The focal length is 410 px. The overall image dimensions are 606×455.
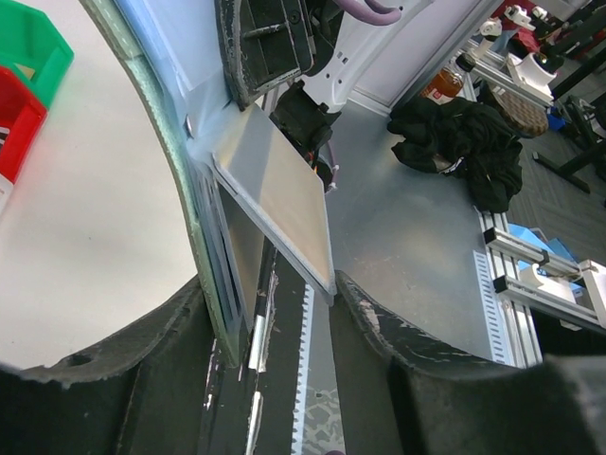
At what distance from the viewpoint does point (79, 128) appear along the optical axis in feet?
1.772

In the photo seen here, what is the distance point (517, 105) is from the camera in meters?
1.481

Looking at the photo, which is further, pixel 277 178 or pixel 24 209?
pixel 24 209

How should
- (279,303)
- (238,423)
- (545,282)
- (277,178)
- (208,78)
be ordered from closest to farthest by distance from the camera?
(208,78) < (277,178) < (238,423) < (279,303) < (545,282)

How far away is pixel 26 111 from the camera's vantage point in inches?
18.50

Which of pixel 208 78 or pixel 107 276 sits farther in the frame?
pixel 107 276

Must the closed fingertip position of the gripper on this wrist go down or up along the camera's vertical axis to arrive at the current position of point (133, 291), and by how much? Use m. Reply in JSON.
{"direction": "down", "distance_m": 0.056}

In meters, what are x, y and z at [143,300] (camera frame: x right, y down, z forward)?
(-0.187, 0.086, 0.467)

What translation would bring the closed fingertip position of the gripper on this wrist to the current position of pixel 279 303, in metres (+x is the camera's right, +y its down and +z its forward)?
(-0.020, 0.083, 0.402)

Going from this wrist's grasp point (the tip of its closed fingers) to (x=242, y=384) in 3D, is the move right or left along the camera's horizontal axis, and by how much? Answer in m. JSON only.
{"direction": "left", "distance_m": 0.059}

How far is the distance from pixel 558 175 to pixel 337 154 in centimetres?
328.5

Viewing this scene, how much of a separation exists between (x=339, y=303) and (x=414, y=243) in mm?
653

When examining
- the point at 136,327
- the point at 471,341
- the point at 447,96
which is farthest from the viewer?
the point at 447,96

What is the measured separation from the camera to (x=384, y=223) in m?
0.736

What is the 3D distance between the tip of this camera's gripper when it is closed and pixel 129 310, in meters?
0.366

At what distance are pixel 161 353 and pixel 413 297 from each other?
25.17 inches

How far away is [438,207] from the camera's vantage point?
83.8 cm

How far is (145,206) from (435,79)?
27.02 inches

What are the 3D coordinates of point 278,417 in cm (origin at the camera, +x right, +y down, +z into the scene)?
(-2.9, 22.0, 47.2)

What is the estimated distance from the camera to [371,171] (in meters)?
0.797

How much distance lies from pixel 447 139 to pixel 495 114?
14.8 cm

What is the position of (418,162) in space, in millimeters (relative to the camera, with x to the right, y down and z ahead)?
(232, -131, 844)

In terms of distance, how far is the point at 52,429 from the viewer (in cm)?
4.5

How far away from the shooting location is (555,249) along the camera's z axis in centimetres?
229.0

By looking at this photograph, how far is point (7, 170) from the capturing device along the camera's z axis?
430 millimetres

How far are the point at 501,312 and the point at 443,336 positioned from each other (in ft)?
0.551

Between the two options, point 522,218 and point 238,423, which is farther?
point 522,218
